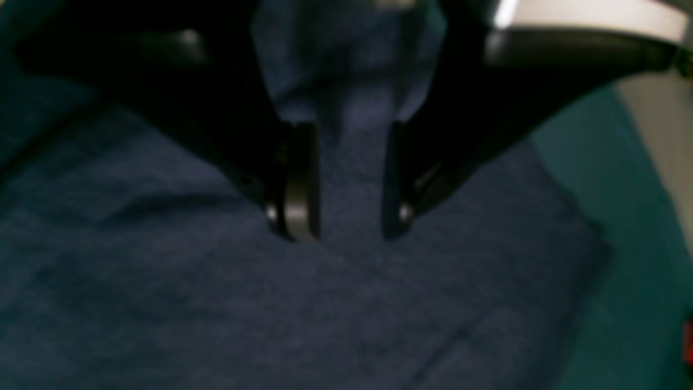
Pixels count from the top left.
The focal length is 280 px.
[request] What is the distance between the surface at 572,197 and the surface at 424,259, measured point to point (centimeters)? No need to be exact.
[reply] ~16 cm
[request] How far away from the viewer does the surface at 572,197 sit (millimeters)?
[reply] Around 247 mm.
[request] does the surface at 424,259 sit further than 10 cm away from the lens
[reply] Yes
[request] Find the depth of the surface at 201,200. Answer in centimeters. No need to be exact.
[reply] I'd say 13 cm.
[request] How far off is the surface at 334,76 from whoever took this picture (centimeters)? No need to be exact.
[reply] Depth: 17 cm.
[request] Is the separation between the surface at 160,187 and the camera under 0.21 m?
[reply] Yes
